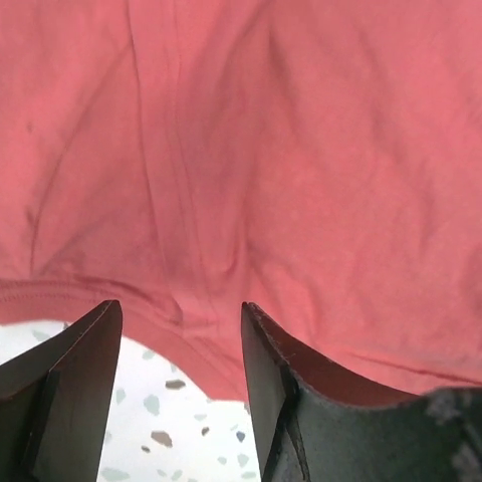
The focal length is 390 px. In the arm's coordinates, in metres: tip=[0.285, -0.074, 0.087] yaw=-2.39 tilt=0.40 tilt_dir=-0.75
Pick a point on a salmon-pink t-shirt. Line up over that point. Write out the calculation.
Salmon-pink t-shirt: pixel (182, 160)
Going straight down, the gripper lands at: (188, 225)
Error right in the picture ≈ -0.003 m
Error up in the picture ≈ 0.037 m
Picture right, in the arm's axes = (cos(yaw), sin(yaw)) = (cos(-2.39), sin(-2.39)) = (-0.731, -0.683)
Picture up, in the arm's axes = (-sin(yaw), cos(yaw)) = (0.683, -0.731)
Move = error right · picture right + error up · picture up = -0.003 · (-0.731, -0.683) + 0.037 · (0.683, -0.731) = (0.027, -0.025) m
Target = tip + move = (0.285, -0.074) + (0.027, -0.025) = (0.312, -0.099) m
Length of the move = √(0.027² + (-0.025)²) = 0.037 m
Lined up before moving (within 0.02 m)? 0.037 ≥ 0.02, so no
